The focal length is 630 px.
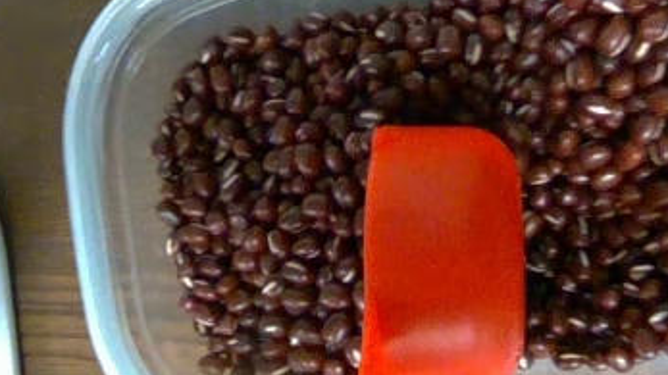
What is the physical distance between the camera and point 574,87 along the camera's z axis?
0.130m

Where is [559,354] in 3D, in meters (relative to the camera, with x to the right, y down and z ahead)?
(0.050, 0.037, 0.133)

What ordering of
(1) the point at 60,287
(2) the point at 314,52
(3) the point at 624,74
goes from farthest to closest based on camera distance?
(1) the point at 60,287
(2) the point at 314,52
(3) the point at 624,74

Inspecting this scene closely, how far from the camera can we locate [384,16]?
5.89 inches

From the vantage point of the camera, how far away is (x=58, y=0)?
10.58 inches

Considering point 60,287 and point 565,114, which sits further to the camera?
point 60,287

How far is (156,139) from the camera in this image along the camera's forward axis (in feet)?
0.553

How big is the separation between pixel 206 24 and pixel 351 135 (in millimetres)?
44

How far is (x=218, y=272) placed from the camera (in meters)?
0.166

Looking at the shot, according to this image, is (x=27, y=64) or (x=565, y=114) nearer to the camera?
(x=565, y=114)

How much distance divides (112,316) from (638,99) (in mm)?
131

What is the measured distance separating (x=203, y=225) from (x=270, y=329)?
33mm

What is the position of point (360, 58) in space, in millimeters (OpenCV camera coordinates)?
(7, -31, 150)

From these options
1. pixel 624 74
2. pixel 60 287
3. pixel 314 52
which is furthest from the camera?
pixel 60 287

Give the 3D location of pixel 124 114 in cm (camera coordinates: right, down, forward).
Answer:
(-5.2, -1.8, 16.0)

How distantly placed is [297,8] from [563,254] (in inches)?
3.29

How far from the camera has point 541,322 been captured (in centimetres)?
13.5

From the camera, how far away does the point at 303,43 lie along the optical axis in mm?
157

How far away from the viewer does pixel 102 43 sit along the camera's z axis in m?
0.152

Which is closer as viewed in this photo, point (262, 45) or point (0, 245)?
point (262, 45)

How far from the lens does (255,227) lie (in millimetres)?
159
